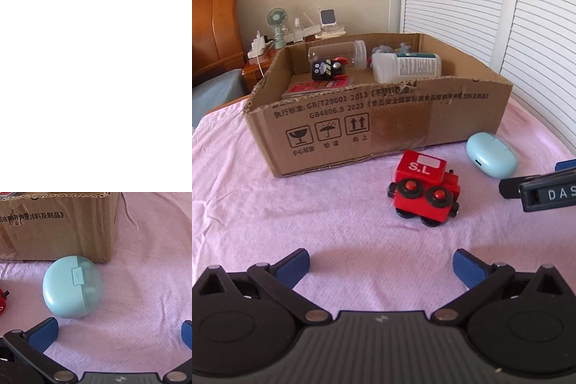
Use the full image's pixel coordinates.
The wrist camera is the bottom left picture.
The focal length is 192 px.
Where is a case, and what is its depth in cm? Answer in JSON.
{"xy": [72, 290], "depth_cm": 14.5}
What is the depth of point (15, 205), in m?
0.128
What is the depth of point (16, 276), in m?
0.178
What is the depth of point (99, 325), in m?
0.152
